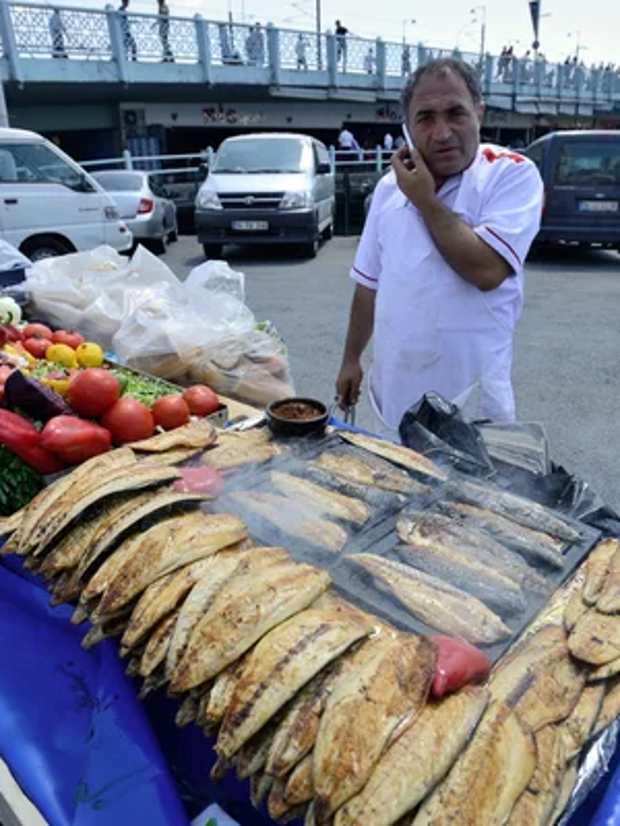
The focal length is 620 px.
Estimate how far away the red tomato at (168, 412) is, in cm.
209.8
